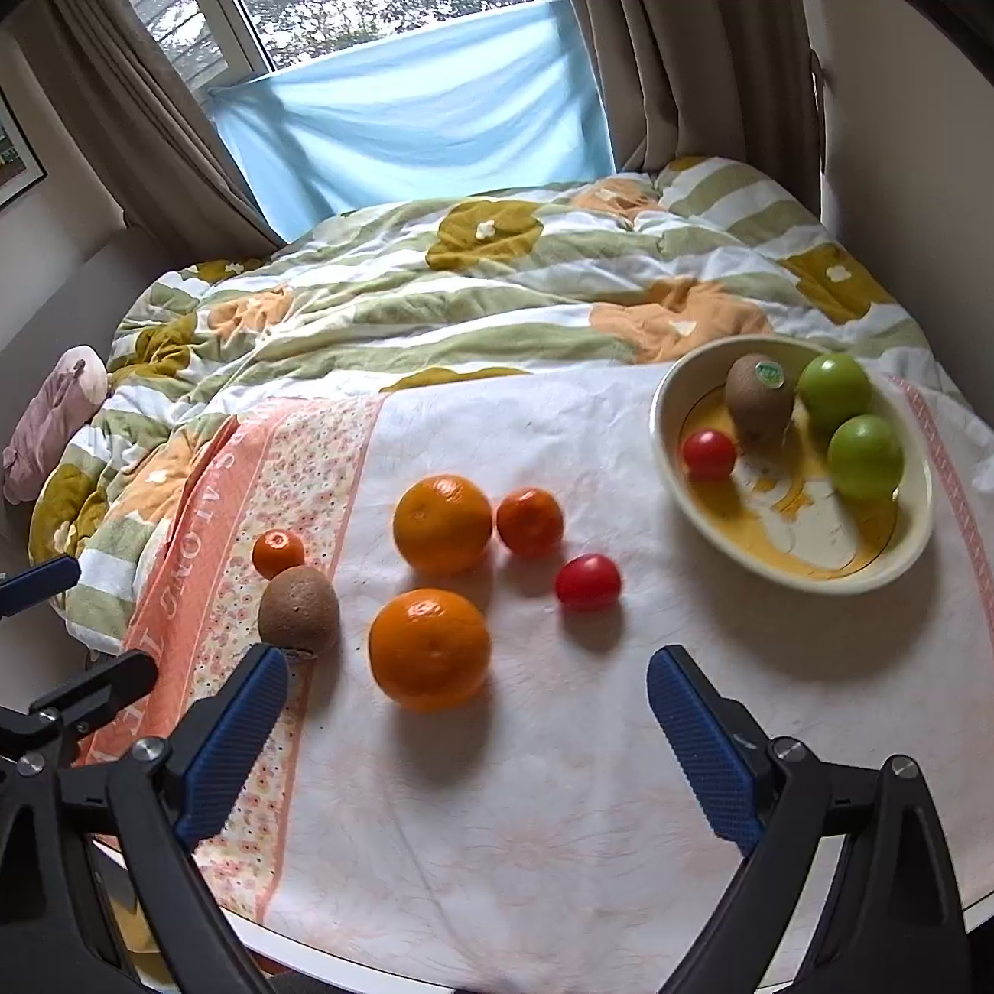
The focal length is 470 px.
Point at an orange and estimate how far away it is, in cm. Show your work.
Position in the image: (427, 640)
Opposite edges: (421, 588), (438, 709)
Apparent size = sqrt((438 - 421)^2 + (709 - 588)^2) = 122 px
Actual size ≈ 5.8 cm
Depth = focal length * actual size / apparent size = 470 * 5.8 / 122 = 22.3 cm
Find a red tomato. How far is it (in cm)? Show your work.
Position in the image: (588, 581)
Opposite edges: (554, 581), (621, 581)
Apparent size = 621 - 554 = 67 px
Actual size ≈ 3.4 cm
Depth = focal length * actual size / apparent size = 470 * 3.4 / 67 = 23.9 cm
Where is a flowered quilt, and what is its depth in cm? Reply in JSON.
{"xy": [631, 267], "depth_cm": 65.1}
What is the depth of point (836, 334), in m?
0.496
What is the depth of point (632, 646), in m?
0.225
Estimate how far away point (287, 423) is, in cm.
40.5
